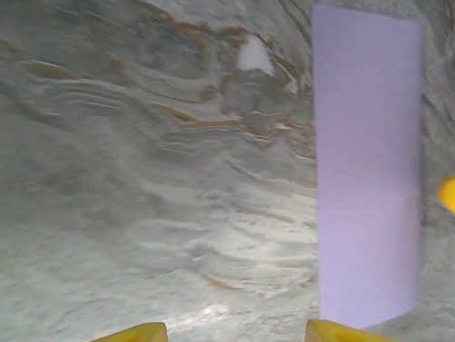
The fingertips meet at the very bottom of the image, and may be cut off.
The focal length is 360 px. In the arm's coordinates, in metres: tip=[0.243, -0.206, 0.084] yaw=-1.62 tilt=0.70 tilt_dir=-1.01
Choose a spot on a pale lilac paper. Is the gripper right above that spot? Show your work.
Pale lilac paper: at (366, 53)
Going straight down, the gripper lands at: (139, 279)
Gap right in the picture ≈ 0.146 m
Gap up in the picture ≈ 0.121 m
Picture right, in the arm's axes = (cos(yaw), sin(yaw)) = (cos(-1.62), sin(-1.62)) = (-0.049, -0.999)
Picture up, in the arm's axes = (-sin(yaw), cos(yaw)) = (0.999, -0.049)
Move = gap right × picture right + gap up × picture up = 0.146 × (-0.049, -0.999) + 0.121 × (0.999, -0.049) = (0.114, -0.152) m
Target = tip + move = (0.243, -0.206) + (0.114, -0.152) = (0.357, -0.358) m
Length of the move = √(0.114² + (-0.152)²) = 0.190 m
Lined up (within 0.02 m)? 0.190 ≥ 0.02, so no
